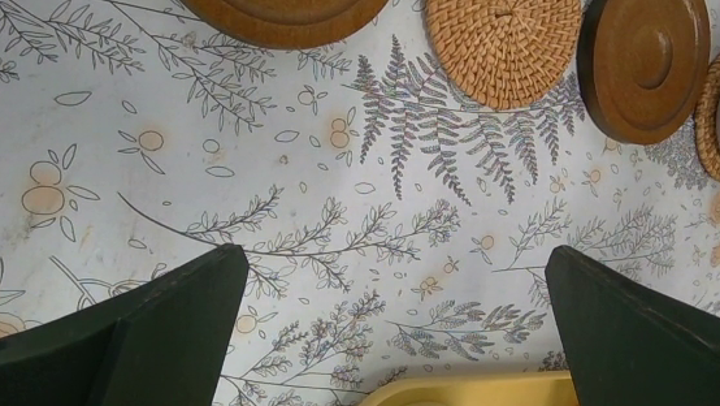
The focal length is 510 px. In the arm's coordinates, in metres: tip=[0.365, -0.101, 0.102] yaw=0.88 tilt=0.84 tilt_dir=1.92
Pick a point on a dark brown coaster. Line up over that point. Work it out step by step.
Dark brown coaster: pixel (645, 34)
Where the gripper would land: (298, 201)
Gap right in the image ≈ 0.215 m
Gap up in the image ≈ 0.085 m
Image right, in the arm's axes = (cos(yaw), sin(yaw)) = (cos(0.88), sin(0.88)) = (0.637, 0.771)
Image up, in the arm's axes = (-sin(yaw), cos(yaw)) = (-0.771, 0.637)
Move = gap right · image right + gap up · image up = 0.215 · (0.637, 0.771) + 0.085 · (-0.771, 0.637) = (0.071, 0.220) m
New position = tip + move = (0.365, -0.101) + (0.071, 0.220) = (0.436, 0.119) m
Length of the move = √(0.071² + 0.220²) = 0.231 m
Already lined up (within 0.02 m)? 0.231 ≥ 0.02, so no
